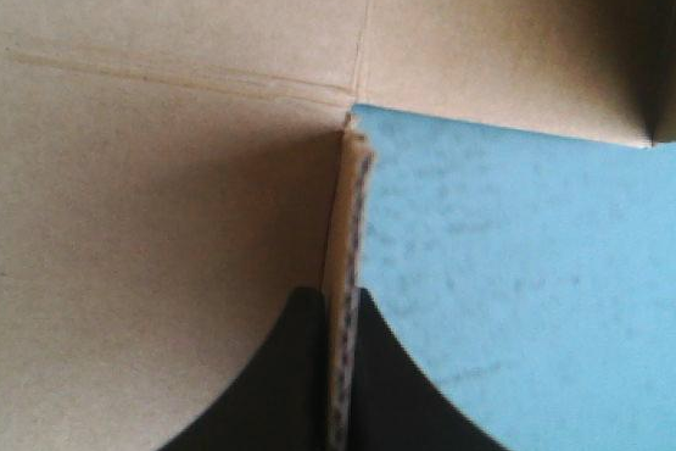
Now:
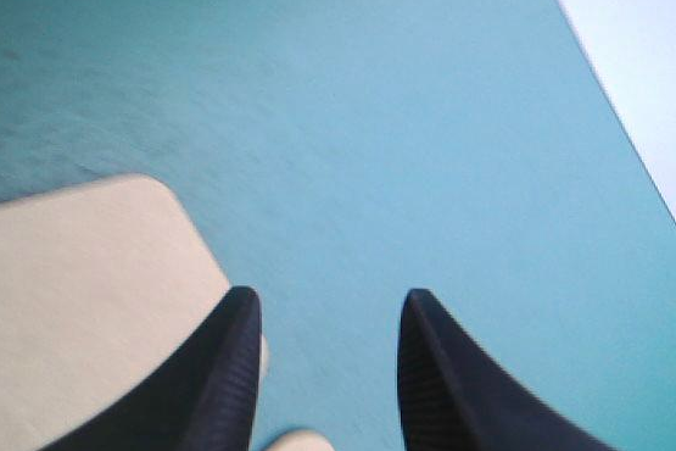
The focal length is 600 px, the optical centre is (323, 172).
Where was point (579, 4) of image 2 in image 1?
out of view
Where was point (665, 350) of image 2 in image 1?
out of view
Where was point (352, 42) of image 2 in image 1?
out of view
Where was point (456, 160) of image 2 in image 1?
out of view
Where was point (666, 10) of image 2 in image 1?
out of view
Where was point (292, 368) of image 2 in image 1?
out of view
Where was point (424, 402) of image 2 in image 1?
on the gripper
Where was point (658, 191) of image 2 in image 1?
out of view
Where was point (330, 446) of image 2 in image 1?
out of view
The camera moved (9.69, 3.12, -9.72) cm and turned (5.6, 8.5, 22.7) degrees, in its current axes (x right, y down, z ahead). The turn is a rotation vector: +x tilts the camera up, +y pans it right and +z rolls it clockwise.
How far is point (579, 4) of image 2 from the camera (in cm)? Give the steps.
In image 1: out of view, so can't triangulate
Depth by eye ≈ 42.6 cm
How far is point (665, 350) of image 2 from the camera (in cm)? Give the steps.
In image 1: out of view, so can't triangulate
Depth by eye ≈ 44.6 cm
